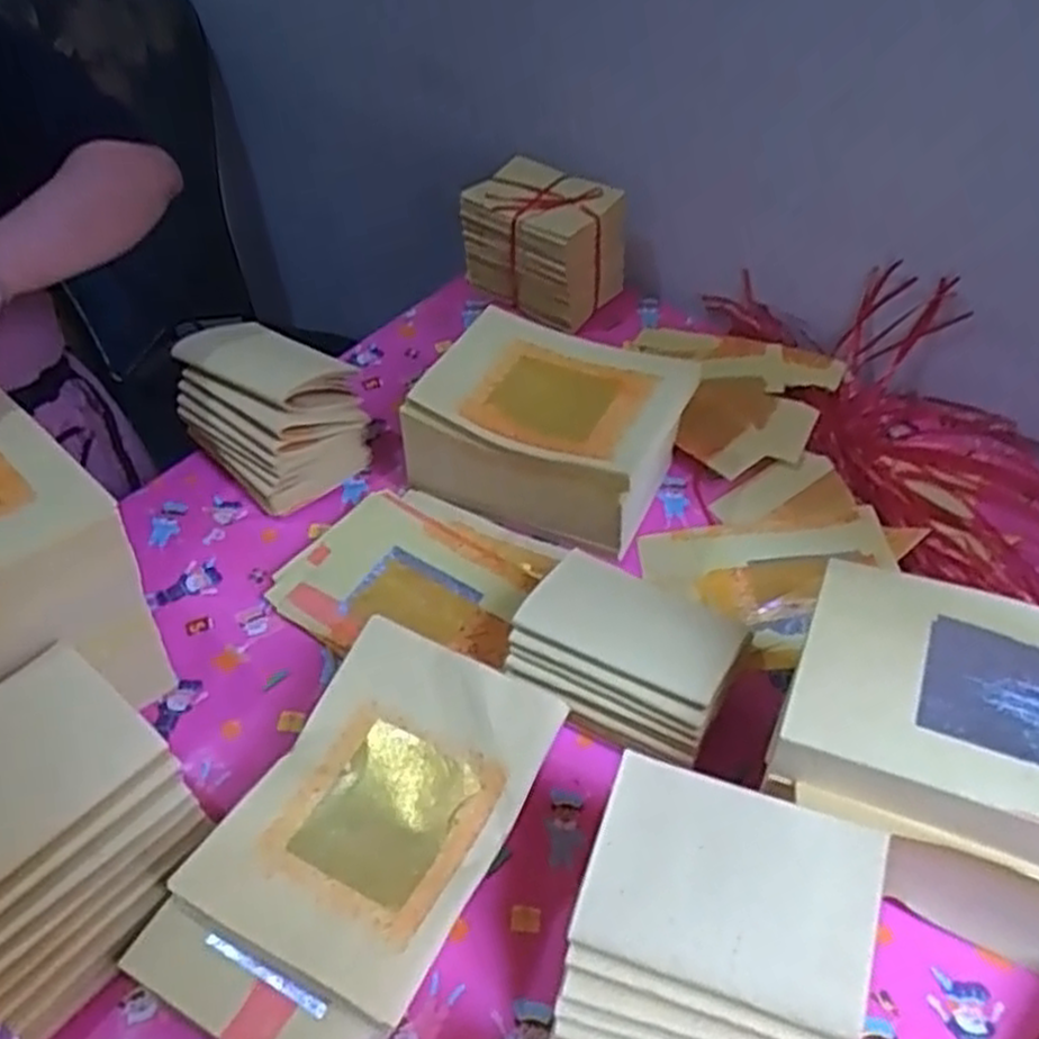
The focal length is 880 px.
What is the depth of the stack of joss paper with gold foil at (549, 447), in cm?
84.8
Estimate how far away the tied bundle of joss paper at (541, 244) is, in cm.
106.0
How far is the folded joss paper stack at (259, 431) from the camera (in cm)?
90.1
